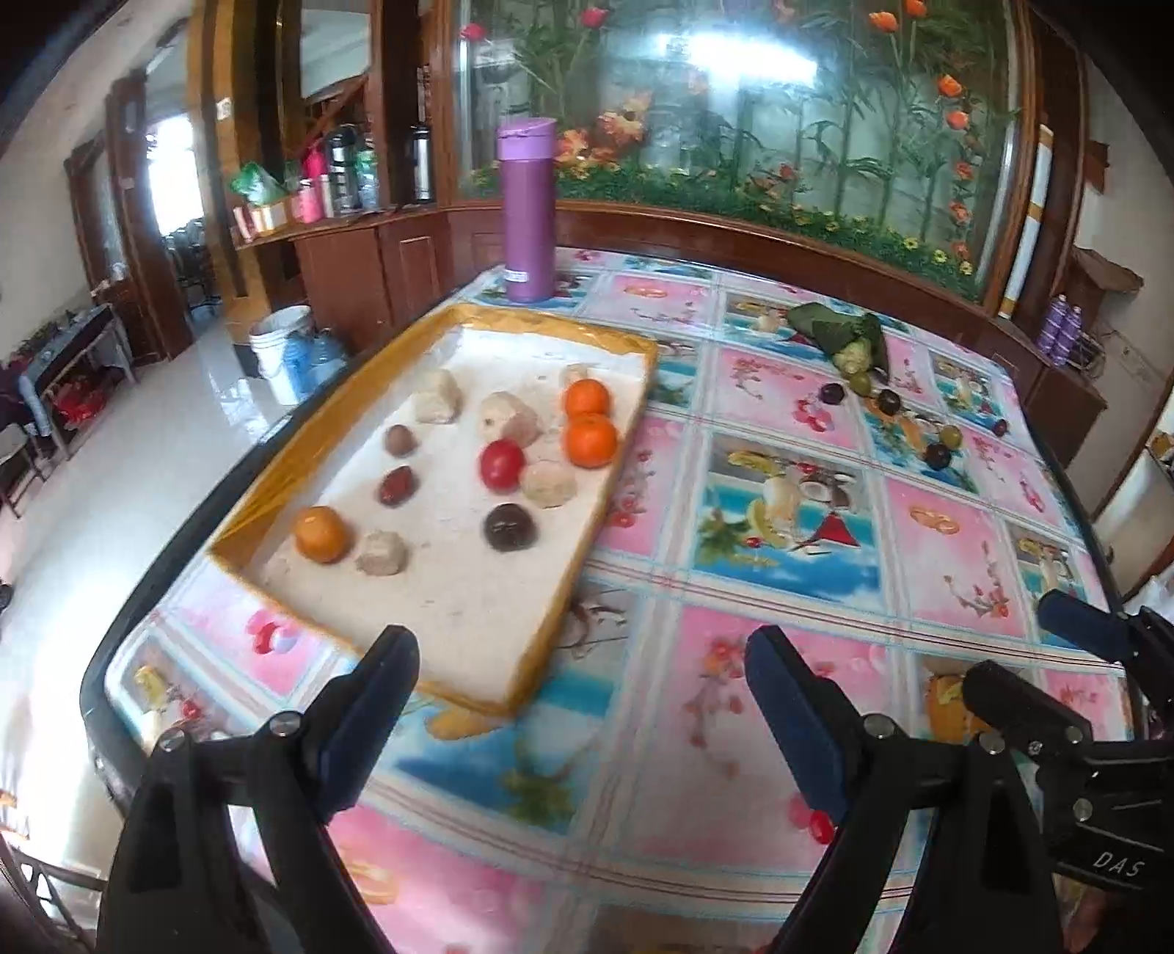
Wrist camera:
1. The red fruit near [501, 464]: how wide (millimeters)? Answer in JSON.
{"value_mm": 27}
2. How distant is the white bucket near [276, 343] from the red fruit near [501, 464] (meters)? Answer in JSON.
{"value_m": 1.741}
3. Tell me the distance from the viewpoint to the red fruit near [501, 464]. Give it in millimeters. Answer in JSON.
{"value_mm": 256}
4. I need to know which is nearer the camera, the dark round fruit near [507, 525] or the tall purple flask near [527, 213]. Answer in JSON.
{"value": "dark round fruit"}
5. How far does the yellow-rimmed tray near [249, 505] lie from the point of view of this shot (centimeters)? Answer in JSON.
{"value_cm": 20.7}
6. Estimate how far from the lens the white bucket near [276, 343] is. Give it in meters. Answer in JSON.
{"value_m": 1.404}
